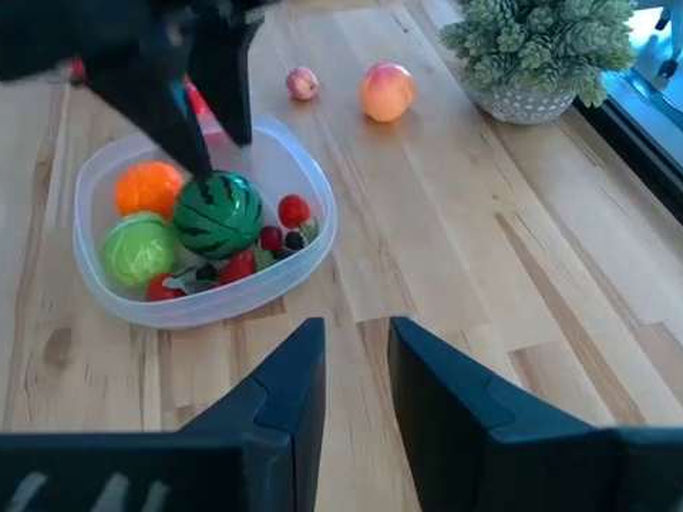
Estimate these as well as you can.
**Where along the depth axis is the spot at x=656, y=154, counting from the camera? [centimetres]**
40.6 cm

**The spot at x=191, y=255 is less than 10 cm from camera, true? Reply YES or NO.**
NO

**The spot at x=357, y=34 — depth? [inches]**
21.6 in

